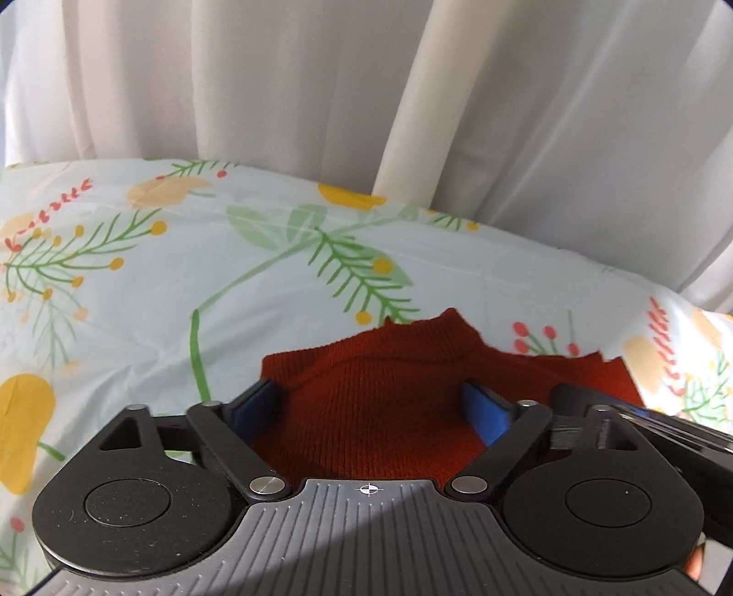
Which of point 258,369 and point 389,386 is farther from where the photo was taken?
point 258,369

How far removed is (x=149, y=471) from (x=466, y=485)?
0.07 meters

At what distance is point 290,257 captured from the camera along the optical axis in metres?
0.23

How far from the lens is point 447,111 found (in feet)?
0.78

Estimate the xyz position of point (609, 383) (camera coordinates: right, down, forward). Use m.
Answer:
(0.149, 0.048, 0.175)

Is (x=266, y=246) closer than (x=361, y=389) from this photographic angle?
No

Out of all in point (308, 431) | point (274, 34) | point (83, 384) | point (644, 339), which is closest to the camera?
point (308, 431)

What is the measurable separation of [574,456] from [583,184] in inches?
13.38

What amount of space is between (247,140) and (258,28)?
0.378 feet

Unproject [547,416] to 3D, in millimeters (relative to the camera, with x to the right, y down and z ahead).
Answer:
(51, 32, 88)

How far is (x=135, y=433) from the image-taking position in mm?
80

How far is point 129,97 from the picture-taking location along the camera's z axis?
0.25m

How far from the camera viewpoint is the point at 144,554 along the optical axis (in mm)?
36

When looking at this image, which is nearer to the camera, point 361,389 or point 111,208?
point 361,389

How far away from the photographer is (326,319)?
205 millimetres

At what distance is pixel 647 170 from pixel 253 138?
416mm

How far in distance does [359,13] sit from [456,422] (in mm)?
291

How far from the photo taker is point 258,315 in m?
0.20

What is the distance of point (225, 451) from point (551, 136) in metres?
0.35

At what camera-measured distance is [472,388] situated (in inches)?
5.24

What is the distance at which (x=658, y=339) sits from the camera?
0.25m

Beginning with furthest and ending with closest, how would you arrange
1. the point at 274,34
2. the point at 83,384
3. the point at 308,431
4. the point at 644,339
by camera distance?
the point at 644,339, the point at 274,34, the point at 83,384, the point at 308,431

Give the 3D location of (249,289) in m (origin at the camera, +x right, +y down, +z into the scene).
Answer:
(-0.077, -0.011, 0.207)
